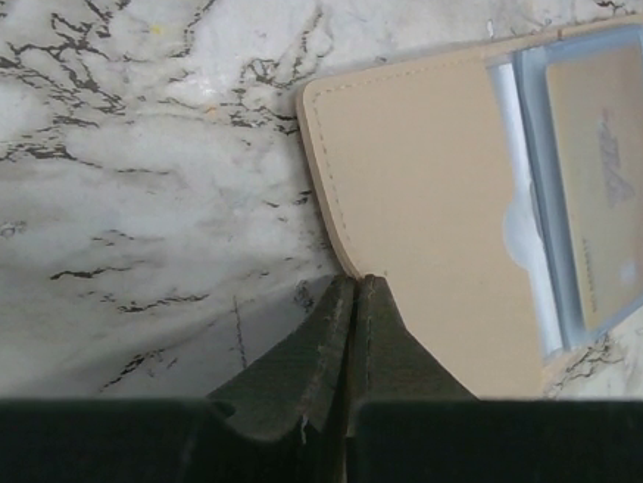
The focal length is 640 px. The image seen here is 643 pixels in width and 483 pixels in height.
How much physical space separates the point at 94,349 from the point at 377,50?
0.093 meters

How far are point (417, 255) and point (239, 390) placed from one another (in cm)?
8.5

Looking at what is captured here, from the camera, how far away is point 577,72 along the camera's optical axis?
189 mm

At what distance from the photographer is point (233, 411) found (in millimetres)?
75

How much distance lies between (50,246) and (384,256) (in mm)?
73

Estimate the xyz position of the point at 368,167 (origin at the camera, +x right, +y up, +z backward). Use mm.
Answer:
(12, 18, -151)

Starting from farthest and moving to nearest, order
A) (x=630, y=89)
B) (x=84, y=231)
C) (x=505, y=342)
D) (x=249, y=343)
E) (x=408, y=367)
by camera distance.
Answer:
(x=630, y=89)
(x=505, y=342)
(x=249, y=343)
(x=84, y=231)
(x=408, y=367)

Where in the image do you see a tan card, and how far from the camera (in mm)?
(609, 180), 201 mm

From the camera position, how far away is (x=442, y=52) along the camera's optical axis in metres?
0.164

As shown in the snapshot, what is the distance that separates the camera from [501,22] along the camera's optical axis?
18.0cm

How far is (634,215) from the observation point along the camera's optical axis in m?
0.211

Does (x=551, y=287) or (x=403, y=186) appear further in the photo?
(x=551, y=287)

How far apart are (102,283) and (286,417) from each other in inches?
2.54

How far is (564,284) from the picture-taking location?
0.191 metres

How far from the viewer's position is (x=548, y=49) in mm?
182

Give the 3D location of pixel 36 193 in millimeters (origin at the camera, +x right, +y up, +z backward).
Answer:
(-50, 9, -117)

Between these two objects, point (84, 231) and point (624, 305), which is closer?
point (84, 231)

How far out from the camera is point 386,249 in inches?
6.10
